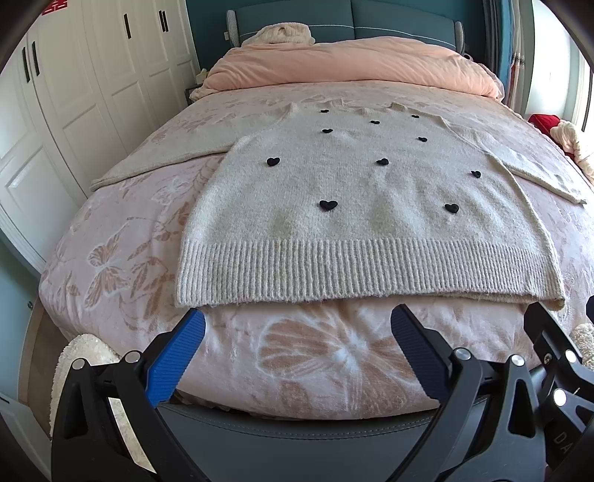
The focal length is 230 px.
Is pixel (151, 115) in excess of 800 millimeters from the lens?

Yes.

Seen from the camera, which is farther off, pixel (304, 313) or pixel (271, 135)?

Pixel (271, 135).

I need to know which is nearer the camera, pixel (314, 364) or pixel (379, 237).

Pixel (314, 364).

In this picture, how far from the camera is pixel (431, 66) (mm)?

768 millimeters.

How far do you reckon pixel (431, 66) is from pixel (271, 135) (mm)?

1099 millimeters.

